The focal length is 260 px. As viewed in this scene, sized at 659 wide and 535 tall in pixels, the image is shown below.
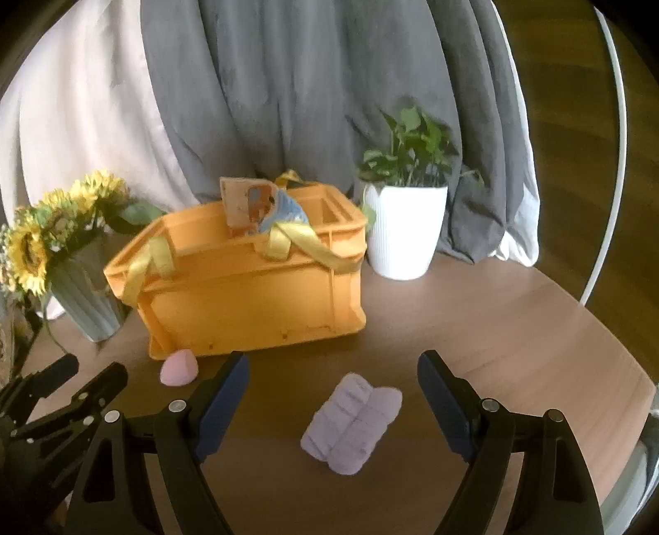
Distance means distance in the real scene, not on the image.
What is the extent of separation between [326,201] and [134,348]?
14.19 inches

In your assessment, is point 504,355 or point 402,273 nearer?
point 504,355

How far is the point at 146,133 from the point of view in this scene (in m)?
0.330

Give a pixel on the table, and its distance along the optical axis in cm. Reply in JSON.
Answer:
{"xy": [515, 329], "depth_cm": 27.5}

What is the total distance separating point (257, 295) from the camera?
0.827ft

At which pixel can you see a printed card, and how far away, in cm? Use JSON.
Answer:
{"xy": [242, 203], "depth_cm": 30.9}

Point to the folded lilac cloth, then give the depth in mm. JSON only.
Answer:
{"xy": [352, 422], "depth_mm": 163}

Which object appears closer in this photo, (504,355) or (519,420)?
(519,420)

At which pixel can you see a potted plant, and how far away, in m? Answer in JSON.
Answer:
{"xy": [406, 226], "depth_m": 0.339}

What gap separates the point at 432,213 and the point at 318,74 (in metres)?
0.273

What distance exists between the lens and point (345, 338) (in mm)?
296

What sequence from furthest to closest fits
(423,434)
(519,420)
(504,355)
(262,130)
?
(262,130), (504,355), (423,434), (519,420)

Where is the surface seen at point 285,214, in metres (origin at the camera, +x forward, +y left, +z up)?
(0.281, 0.050, 0.060)

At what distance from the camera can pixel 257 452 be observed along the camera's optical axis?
174mm

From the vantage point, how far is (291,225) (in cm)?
20.4

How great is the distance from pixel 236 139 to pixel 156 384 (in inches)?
15.01

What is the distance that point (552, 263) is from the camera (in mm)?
358

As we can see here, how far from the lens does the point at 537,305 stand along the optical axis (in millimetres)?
311

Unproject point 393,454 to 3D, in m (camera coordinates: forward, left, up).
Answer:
(0.168, -0.054, -0.157)

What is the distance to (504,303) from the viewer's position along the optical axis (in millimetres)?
326

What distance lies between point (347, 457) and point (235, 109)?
0.471 metres
